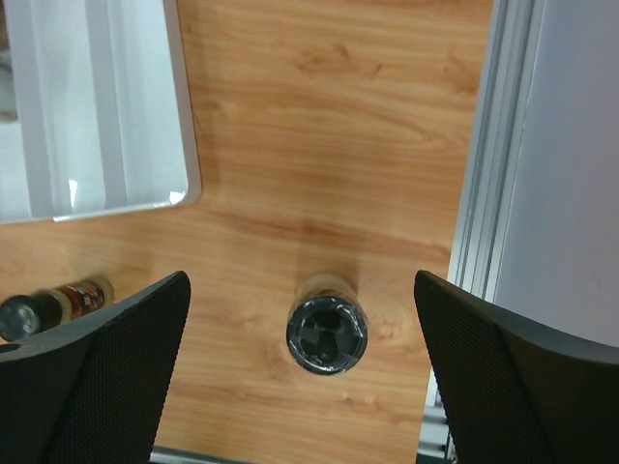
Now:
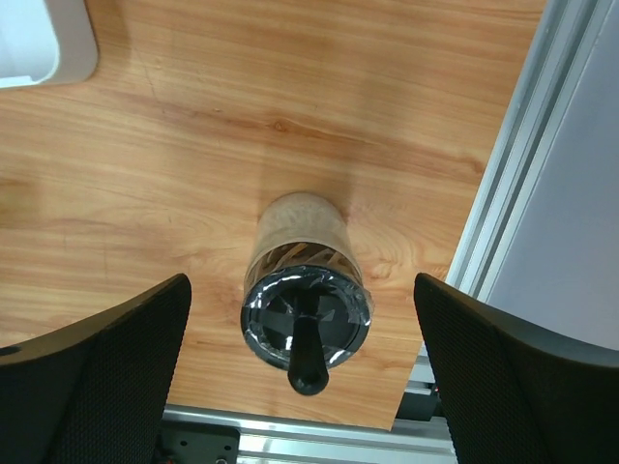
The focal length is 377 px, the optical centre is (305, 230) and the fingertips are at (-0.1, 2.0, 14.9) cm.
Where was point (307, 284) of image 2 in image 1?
[326, 307]
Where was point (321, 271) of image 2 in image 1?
[335, 299]
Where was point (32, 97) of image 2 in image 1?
[157, 215]
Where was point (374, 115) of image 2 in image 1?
[371, 220]
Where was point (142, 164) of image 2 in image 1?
[219, 256]
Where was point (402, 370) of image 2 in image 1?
[413, 424]
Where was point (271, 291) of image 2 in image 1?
[305, 312]
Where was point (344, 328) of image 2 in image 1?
[352, 339]
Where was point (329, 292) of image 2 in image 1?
[340, 314]
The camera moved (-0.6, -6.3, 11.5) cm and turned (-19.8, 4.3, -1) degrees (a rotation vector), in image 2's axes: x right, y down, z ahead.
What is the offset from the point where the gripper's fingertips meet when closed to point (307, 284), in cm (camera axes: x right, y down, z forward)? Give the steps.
In image 1: (326, 307)
Lens distortion: small
Without the rotation = (326, 307) rotated by (19.8, -4.3, 1) degrees = (297, 175)
Parallax in y = 175 - 284 = -109 px
Pixels from centre = 175 - 230 = -55 px
Depth = (focal length × move down - pixels from centre × move ahead) / parallax = (377 × (-6.3) - (-55) × 11.5) / (-109) = (-2375.1 - (-632.5)) / (-109) = -1742.6 / (-109) = 16.0 cm
Right of the camera = (x - centre x) × depth / focal length = (307 - 305) × 16.0 / 377 = 0.1 cm
Down from the camera = (y - centre y) × depth / focal length = (284 - 230) × 16.0 / 377 = 2.3 cm
From the fingertips = (right, down, depth) - fingertips = (0.1, 2.3, 16.0) - (-0.1, 2.0, 14.9) = (0.2, 0.3, 1.1) cm
If I closed now, would that point be between the fingertips? maybe
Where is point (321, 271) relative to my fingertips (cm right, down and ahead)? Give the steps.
In image 1: (335, 299)
Lens distortion: small
Without the rotation = (335, 299) rotated by (19.8, -4.3, 1) degrees = (306, 168)
Parallax in y = 168 - 271 = -103 px
Pixels from centre = 168 - 230 = -62 px
Depth = (focal length × move down - pixels from centre × move ahead) / parallax = (377 × (-6.3) - (-62) × 11.5) / (-103) = (-2375.1 - (-713)) / (-103) = -1662.1 / (-103) = 16.1 cm
Right of the camera = (x - centre x) × depth / focal length = (321 - 305) × 16.1 / 377 = 0.7 cm
Down from the camera = (y - centre y) × depth / focal length = (271 - 230) × 16.1 / 377 = 1.8 cm
From the fingertips = (right, down, depth) - fingertips = (0.7, 1.8, 16.1) - (-0.1, 2.0, 14.9) = (0.8, -0.2, 1.2) cm
If I closed now, would that point be between the fingertips? maybe
